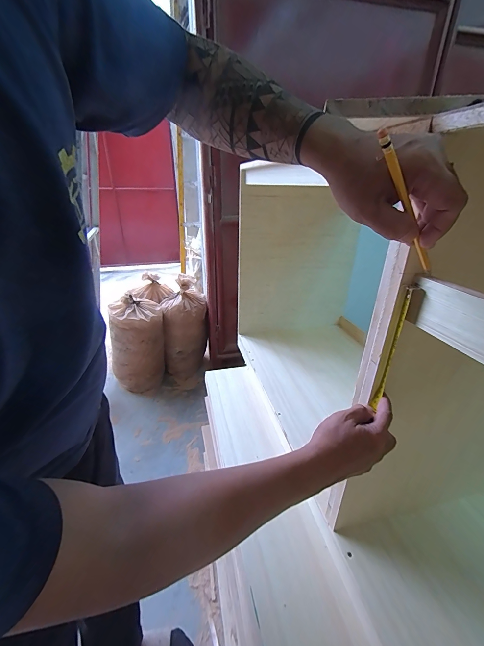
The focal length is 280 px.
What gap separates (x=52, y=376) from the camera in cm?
28.4

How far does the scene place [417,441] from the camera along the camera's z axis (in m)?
0.697

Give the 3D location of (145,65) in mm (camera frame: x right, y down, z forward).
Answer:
(-96, -255, 279)

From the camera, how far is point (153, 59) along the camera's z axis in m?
0.283

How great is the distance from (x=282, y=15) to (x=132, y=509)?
1961mm

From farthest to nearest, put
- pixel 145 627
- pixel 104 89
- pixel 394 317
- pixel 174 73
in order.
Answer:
1. pixel 145 627
2. pixel 394 317
3. pixel 174 73
4. pixel 104 89

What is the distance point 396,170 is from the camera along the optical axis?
0.788ft

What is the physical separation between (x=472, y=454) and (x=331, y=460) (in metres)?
0.566

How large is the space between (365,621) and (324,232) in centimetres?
118.6

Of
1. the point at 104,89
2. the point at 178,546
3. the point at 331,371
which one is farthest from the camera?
the point at 331,371

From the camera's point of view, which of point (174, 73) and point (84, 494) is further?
point (174, 73)

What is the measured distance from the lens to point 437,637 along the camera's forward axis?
452 millimetres

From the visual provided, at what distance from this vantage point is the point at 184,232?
223.6 centimetres

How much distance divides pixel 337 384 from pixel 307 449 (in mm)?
735

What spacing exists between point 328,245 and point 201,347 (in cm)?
112.2

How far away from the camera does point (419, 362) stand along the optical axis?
0.720 m

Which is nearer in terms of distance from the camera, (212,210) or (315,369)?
(315,369)

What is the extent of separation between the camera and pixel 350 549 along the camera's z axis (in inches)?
22.20

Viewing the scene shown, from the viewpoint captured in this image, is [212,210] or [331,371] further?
[212,210]

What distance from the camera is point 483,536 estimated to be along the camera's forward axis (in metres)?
0.574

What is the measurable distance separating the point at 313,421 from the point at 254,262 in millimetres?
701

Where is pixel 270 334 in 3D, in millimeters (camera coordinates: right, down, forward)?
(136, 52, 1340)

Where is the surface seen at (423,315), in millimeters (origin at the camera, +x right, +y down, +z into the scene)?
(228, -10, 354)
